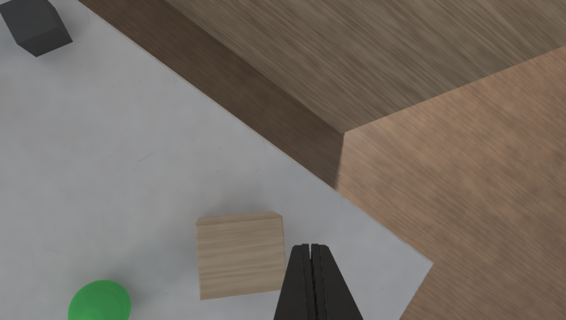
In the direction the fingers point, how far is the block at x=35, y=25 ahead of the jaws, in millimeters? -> Roughly 194 millimeters
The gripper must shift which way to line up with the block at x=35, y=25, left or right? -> Left
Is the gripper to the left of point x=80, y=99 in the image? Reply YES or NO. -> NO
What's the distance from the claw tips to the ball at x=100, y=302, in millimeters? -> Roughly 200 millimeters
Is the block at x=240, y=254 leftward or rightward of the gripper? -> Left
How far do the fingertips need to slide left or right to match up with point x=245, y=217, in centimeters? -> 3 centimeters to the left
